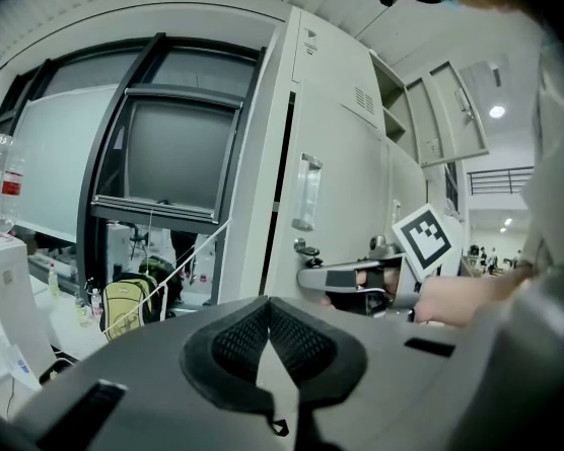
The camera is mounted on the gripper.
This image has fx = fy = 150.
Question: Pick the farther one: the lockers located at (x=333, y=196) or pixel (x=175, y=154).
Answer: Pixel (x=175, y=154), by depth.

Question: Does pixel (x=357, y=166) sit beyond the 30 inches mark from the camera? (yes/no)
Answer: No.

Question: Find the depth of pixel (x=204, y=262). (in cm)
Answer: Depth: 132 centimeters.

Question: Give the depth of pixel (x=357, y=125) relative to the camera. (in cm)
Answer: Maybe 30 centimeters.

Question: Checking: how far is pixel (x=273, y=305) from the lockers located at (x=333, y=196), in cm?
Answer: Around 23 centimeters.

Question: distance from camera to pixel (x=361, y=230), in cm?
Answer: I'd say 31 centimeters.

